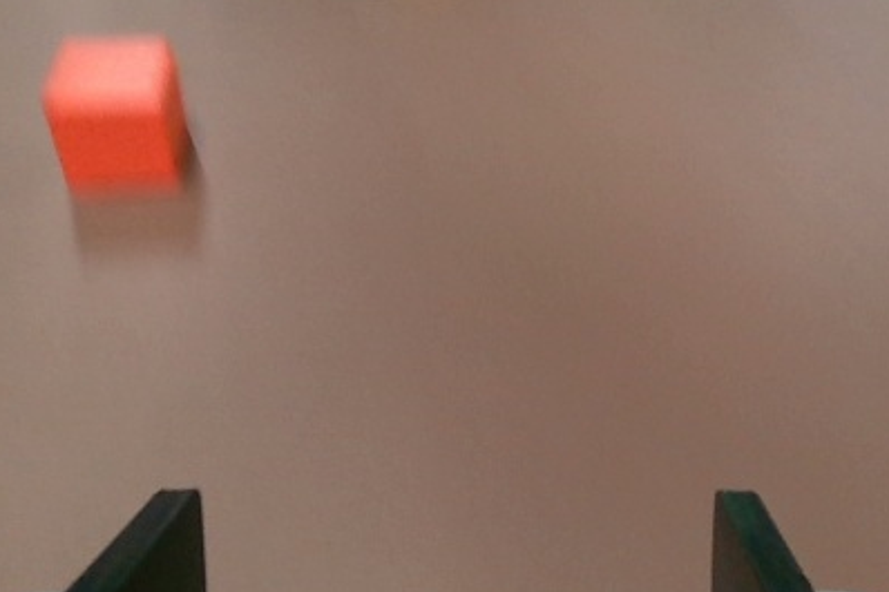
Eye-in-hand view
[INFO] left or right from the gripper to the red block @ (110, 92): Left
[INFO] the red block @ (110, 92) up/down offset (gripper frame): Up: 82mm
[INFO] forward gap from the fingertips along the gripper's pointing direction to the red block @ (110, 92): 227mm
